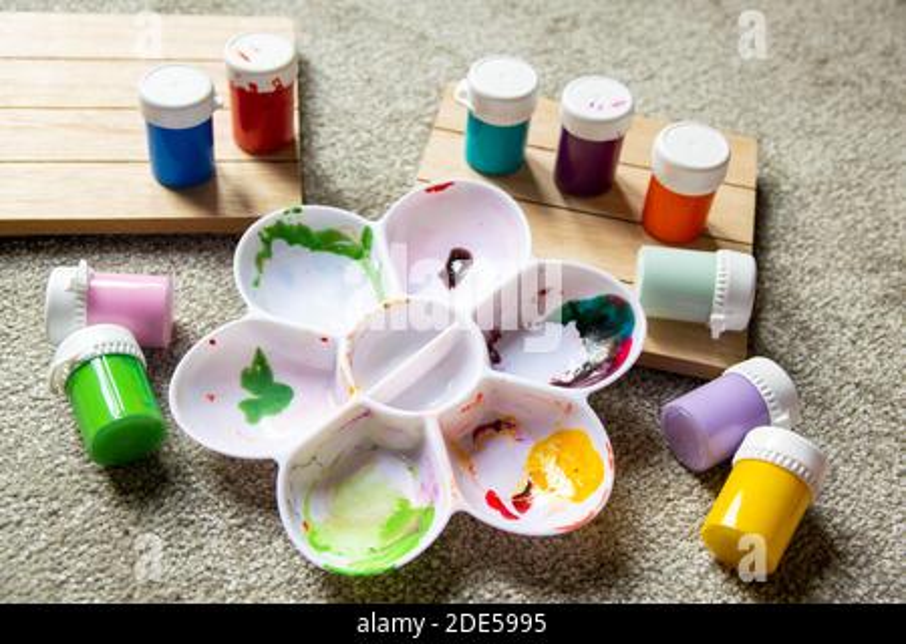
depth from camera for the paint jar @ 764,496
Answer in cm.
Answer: 63.4 centimeters
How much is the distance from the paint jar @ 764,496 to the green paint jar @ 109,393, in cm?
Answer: 22.7 centimeters
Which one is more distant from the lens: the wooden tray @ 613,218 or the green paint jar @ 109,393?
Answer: the wooden tray
